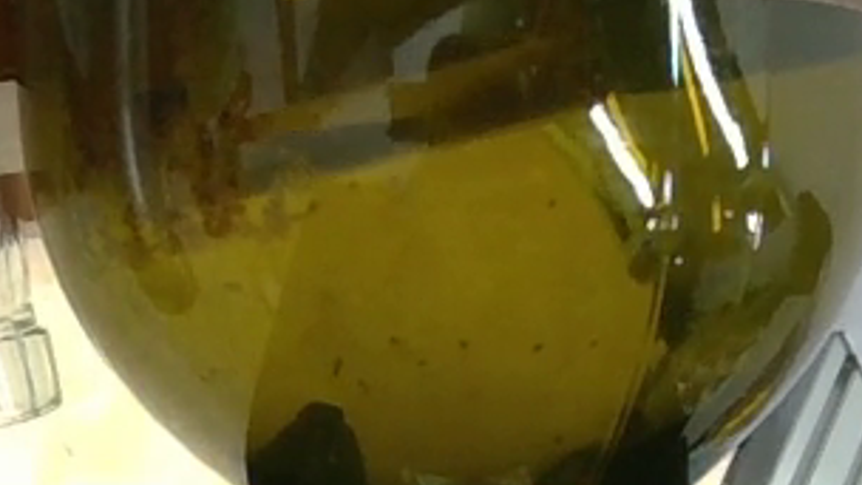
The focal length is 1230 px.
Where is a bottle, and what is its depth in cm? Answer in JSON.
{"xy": [457, 154], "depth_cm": 8.7}
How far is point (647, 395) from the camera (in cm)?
9.6
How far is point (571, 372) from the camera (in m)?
0.093
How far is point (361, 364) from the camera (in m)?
0.093
